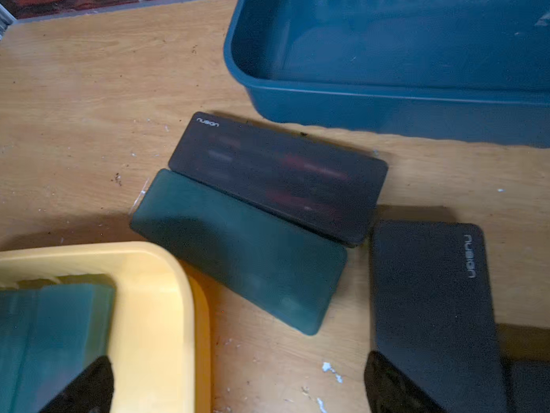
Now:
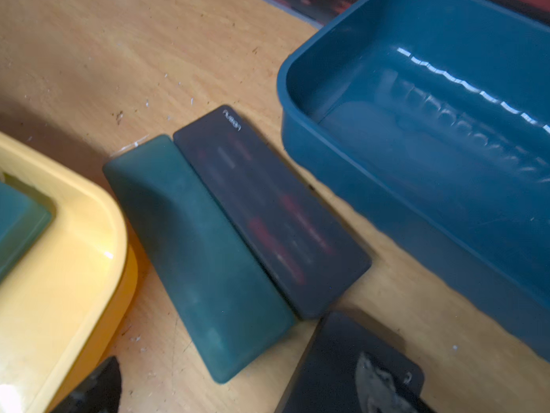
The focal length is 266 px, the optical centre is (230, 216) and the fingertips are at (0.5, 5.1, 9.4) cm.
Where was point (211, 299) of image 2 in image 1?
[272, 275]
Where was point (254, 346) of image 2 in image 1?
[325, 290]
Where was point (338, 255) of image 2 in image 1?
[356, 176]
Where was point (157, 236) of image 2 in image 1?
[202, 252]
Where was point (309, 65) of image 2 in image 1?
[246, 31]
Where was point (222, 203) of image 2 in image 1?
[237, 194]
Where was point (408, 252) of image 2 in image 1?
[415, 136]
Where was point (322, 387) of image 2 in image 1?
[399, 289]
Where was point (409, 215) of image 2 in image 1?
[400, 104]
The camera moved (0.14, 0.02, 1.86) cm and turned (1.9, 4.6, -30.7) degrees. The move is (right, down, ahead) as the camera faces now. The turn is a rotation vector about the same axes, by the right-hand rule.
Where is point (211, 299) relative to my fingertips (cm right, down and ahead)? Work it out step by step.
In image 1: (272, 275)
Lens distortion: small
Without the rotation = (272, 275) rotated by (-1.9, -4.6, 30.7) degrees = (213, 291)
Disparity in y = 291 − 299 = -8 px, too small to triangulate
Depth by eye ≈ 19.4 cm
Right of the camera ≈ -1.4 cm
Down from the camera ≈ 5.7 cm
Offset = (right, down, depth) − fingertips = (-1.4, 5.7, 19.4) − (0.5, 5.1, 9.4) = (-1.9, 0.6, 10.0) cm
Is that point where the fingertips would close? no
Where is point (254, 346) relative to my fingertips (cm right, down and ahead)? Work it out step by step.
In image 1: (325, 290)
Lens distortion: small, but non-square pixels can throw off triangulation
Depth by eye ≈ 18.1 cm
Right of the camera ≈ 1.6 cm
Down from the camera ≈ 8.2 cm
Offset = (right, down, depth) − fingertips = (1.6, 8.2, 18.1) − (0.5, 5.1, 9.4) = (1.1, 3.1, 8.7) cm
Is that point where the fingertips would close? no
